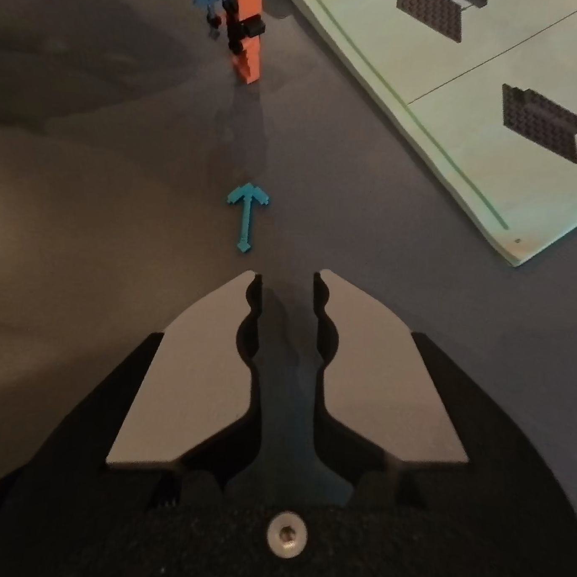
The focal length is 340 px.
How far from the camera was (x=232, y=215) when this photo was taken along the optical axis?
16.6cm

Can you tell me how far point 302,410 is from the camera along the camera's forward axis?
142mm

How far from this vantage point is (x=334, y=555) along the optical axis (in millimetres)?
46

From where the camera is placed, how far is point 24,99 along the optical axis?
180mm

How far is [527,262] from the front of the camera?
163 mm

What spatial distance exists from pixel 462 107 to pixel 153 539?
219 mm

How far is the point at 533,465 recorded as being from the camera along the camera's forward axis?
62 mm

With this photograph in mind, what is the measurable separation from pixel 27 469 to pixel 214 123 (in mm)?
168

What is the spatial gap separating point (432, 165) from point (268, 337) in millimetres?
119

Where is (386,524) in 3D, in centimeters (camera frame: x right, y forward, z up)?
(1.5, 5.0, -3.5)

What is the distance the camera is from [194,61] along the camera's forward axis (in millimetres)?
190

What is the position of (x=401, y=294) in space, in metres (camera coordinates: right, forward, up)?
(0.052, 0.157, -0.003)

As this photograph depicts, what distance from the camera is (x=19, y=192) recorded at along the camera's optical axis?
0.544 feet

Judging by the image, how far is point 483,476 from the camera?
0.196 ft

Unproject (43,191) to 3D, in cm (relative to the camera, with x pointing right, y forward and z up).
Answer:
(-11.9, 16.7, 4.7)
